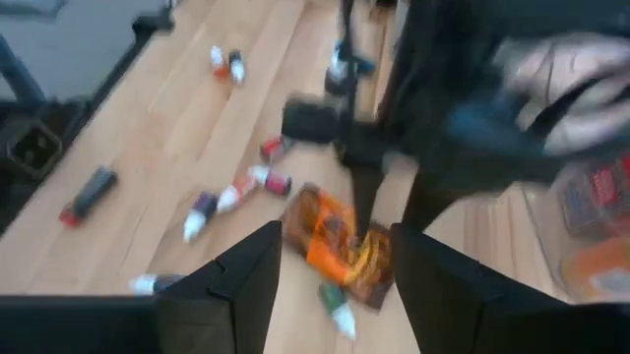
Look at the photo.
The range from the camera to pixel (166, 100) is 0.403 m.
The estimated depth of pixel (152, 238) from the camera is 0.313 m.
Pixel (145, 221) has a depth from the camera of 0.321 m.
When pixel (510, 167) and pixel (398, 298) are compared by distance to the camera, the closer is pixel (510, 167).
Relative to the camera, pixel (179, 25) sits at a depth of 0.481 m.
